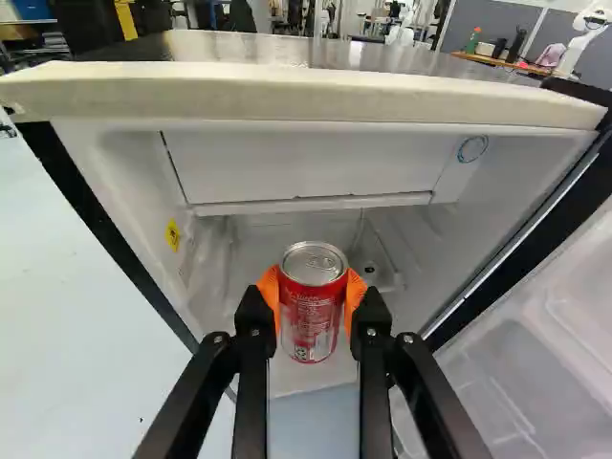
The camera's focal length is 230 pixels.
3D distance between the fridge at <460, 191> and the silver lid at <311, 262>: 28 centimetres
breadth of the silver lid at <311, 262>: 5 centimetres
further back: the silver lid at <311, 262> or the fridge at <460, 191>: the fridge
